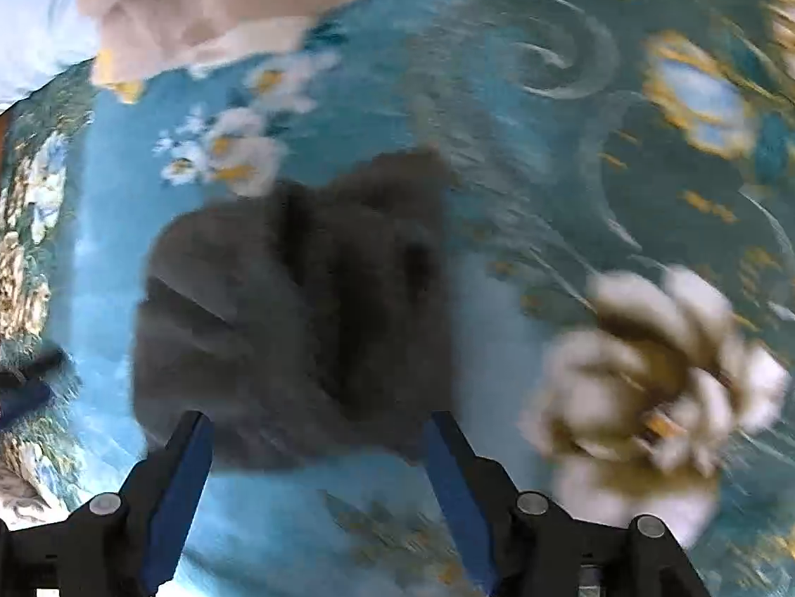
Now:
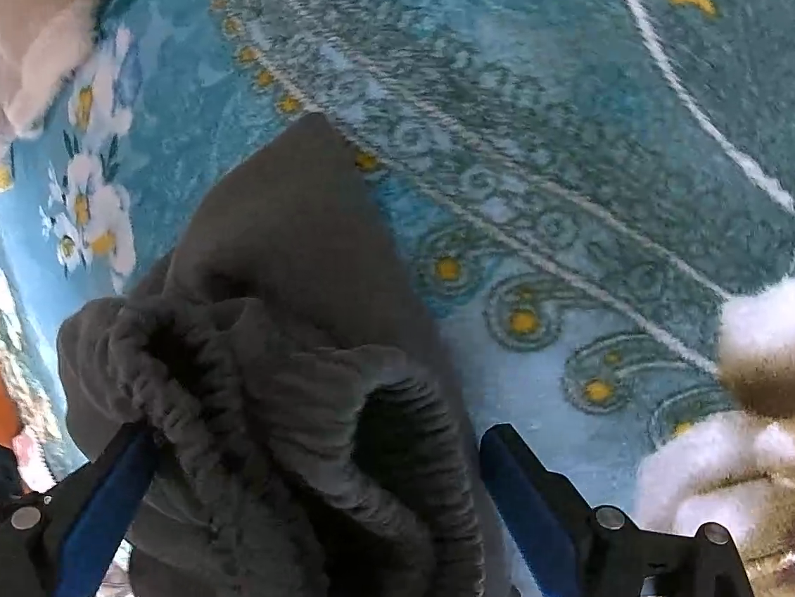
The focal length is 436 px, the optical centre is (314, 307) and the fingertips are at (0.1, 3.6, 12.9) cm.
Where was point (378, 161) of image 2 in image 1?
[460, 182]
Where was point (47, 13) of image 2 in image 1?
[283, 10]
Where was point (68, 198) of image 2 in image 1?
[209, 133]
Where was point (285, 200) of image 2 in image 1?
[399, 179]
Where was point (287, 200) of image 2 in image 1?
[400, 180]
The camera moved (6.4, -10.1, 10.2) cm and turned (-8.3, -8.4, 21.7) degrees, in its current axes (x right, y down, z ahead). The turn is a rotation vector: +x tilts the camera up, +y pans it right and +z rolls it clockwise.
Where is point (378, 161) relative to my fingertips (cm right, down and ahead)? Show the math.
Match in image 1: (460, 182)
Lens distortion: too large to triangulate
Depth by eye ~ 11.2 cm
Right of the camera ~ 1.7 cm
Down from the camera ~ -3.9 cm
From the fingertips = (right, down, depth) - fingertips = (1.7, -3.9, 11.2) - (0.1, 3.6, 12.9) = (1.6, -7.5, -1.7) cm
Would closing now pinch that exact spot? no
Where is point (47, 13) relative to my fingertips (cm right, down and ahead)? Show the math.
Match in image 1: (283, 10)
Lens distortion: too large to triangulate
Depth by eye ~ 16.9 cm
Right of the camera ~ -15.2 cm
Down from the camera ~ -16.7 cm
From the fingertips = (right, down, depth) - fingertips = (-15.2, -16.7, 16.9) - (0.1, 3.6, 12.9) = (-15.3, -20.3, 4.0) cm
Would closing now pinch that exact spot? no
